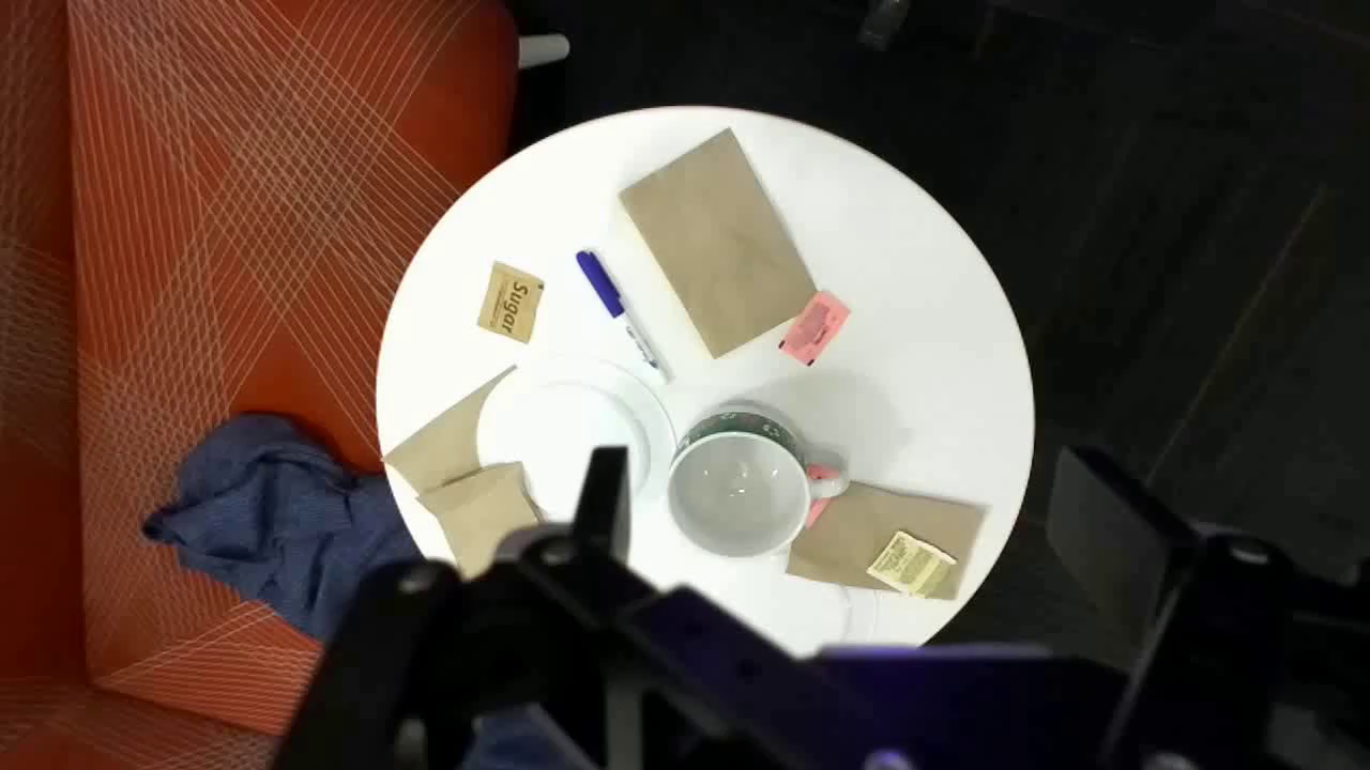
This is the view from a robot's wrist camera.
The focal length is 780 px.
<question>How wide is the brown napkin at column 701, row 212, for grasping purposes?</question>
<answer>4.2 inches</answer>
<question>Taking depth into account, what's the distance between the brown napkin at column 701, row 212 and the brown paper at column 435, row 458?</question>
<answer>13.6 inches</answer>
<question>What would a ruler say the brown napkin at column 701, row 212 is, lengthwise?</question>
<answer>6.3 inches</answer>
